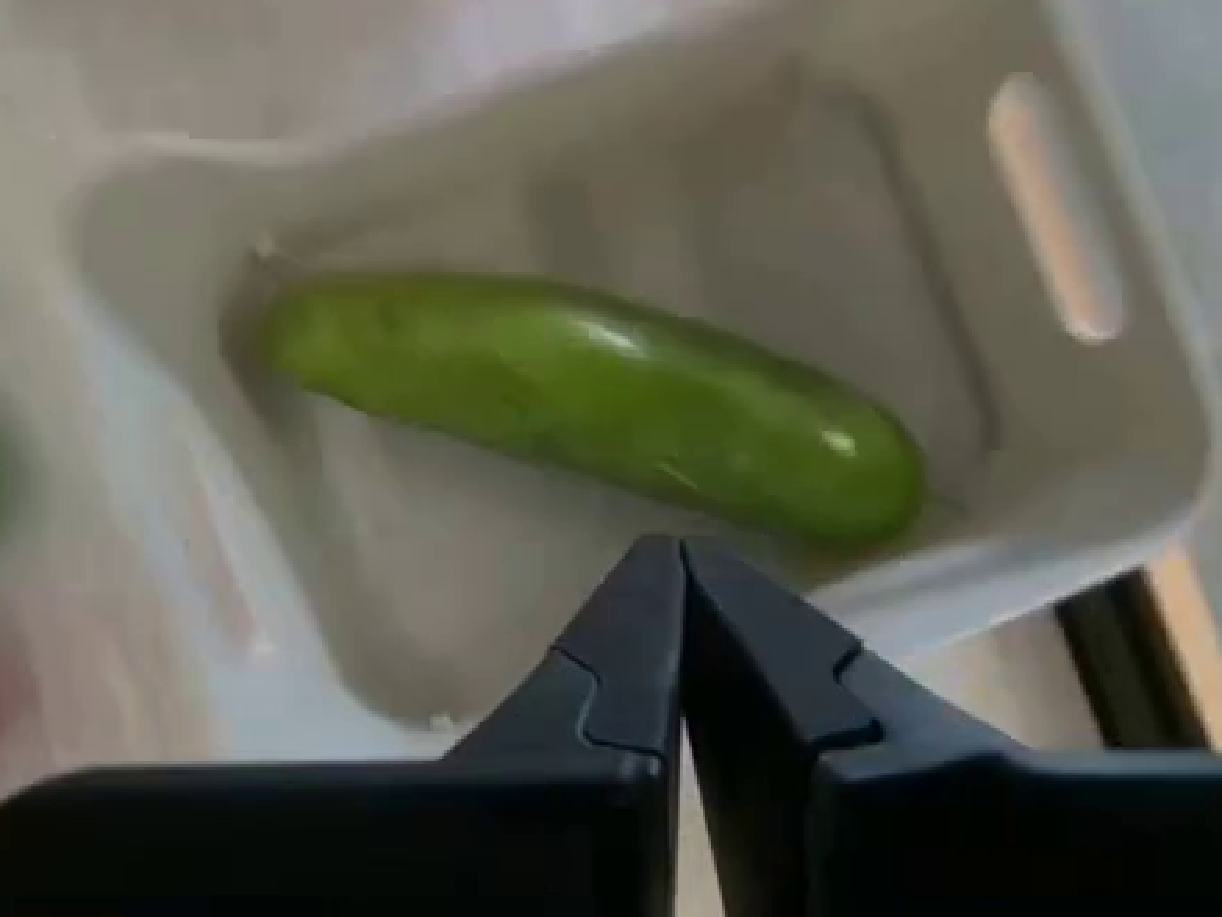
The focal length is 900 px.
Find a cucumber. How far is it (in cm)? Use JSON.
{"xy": [595, 404], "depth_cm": 19.9}
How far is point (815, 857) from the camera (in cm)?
5.9
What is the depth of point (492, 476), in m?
0.235
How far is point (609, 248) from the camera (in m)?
0.239
